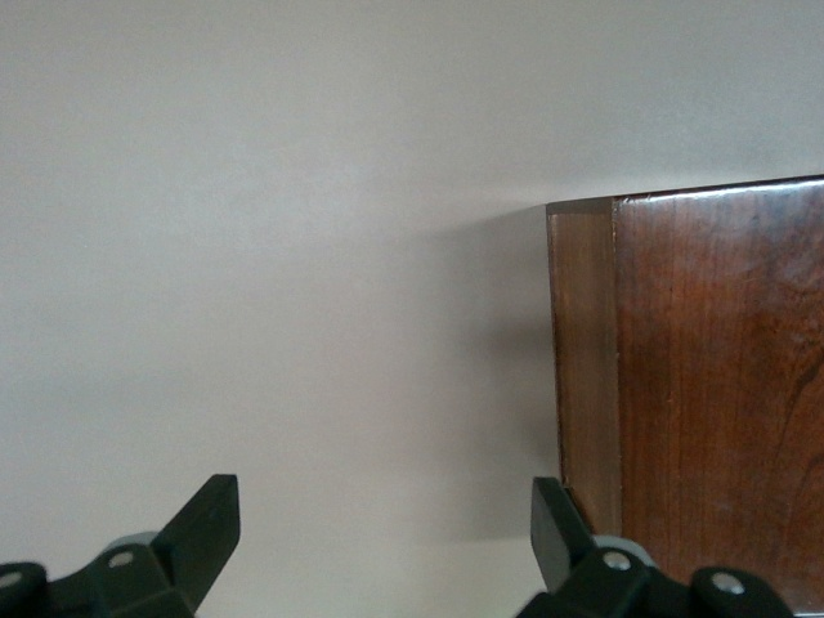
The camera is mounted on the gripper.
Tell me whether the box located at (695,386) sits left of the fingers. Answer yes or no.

no

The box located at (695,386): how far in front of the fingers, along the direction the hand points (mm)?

~201 mm

